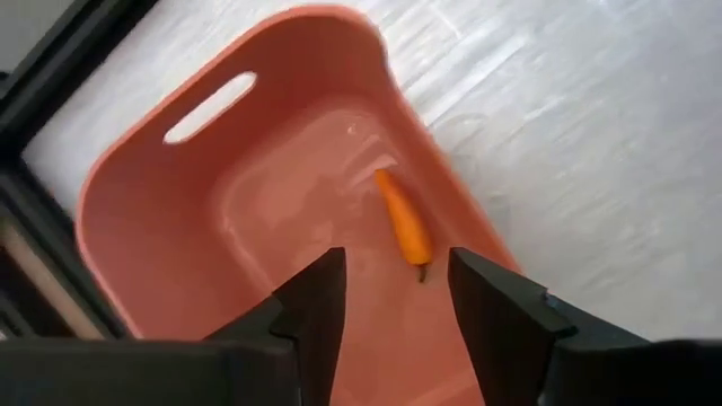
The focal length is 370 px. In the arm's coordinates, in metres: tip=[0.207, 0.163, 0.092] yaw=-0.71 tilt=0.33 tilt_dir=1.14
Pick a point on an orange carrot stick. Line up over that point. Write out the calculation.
Orange carrot stick: at (412, 235)
Where the gripper would land: (399, 238)
Gap right in the picture ≈ 0.007 m
Gap up in the picture ≈ 0.002 m
Picture right, in the arm's axes = (cos(yaw), sin(yaw)) = (cos(-0.71), sin(-0.71)) = (0.758, -0.652)
Picture up, in the arm's axes = (-sin(yaw), cos(yaw)) = (0.652, 0.758)
Move = gap right · picture right + gap up · picture up = 0.007 · (0.758, -0.652) + 0.002 · (0.652, 0.758) = (0.007, -0.003) m
Target = tip + move = (0.207, 0.163) + (0.007, -0.003) = (0.214, 0.160) m
Distance to move = √(0.007² + (-0.003)²) = 0.008 m
Already lined up (within 0.02 m)? 0.008 < 0.02, so yes
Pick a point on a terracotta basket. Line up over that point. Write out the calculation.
Terracotta basket: at (214, 210)
Where the gripper would land: (399, 238)
Gap right in the picture ≈ -0.108 m
Gap up in the picture ≈ 0.014 m
Picture right, in the arm's axes = (cos(yaw), sin(yaw)) = (cos(-0.71), sin(-0.71)) = (0.758, -0.652)
Picture up, in the arm's axes = (-sin(yaw), cos(yaw)) = (0.652, 0.758)
Move = gap right · picture right + gap up · picture up = -0.108 · (0.758, -0.652) + 0.014 · (0.652, 0.758) = (-0.073, 0.081) m
Target = tip + move = (0.207, 0.163) + (-0.073, 0.081) = (0.134, 0.244) m
Distance to move = √((-0.073)² + 0.081²) = 0.109 m
Already lined up (within 0.02 m)? 0.109 ≥ 0.02, so no
